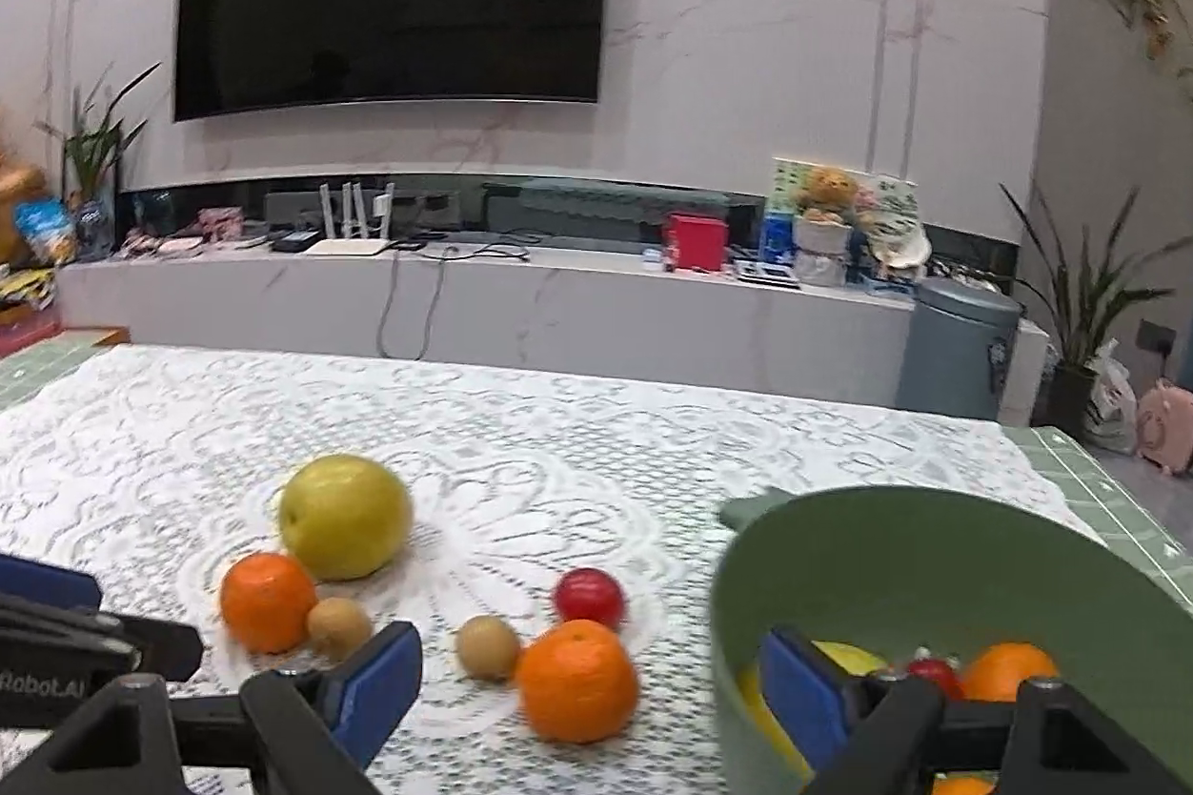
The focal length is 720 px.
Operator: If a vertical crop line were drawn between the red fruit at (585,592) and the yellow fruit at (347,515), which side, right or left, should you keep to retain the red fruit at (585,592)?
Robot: Right
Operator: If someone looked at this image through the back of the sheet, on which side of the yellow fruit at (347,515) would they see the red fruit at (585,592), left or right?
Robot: Left
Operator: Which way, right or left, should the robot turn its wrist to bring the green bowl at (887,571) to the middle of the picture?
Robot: Right
